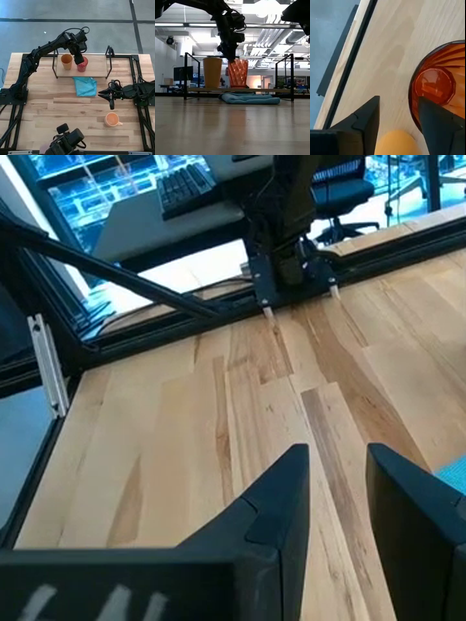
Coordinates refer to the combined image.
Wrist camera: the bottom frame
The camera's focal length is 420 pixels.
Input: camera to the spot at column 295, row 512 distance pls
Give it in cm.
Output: 7 cm.
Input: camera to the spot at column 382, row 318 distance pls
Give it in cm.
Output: 55 cm.
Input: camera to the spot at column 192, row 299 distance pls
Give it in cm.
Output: 68 cm.
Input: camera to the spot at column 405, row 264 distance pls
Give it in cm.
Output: 64 cm.
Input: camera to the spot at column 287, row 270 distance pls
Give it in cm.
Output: 64 cm.
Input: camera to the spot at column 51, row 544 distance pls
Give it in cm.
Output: 44 cm.
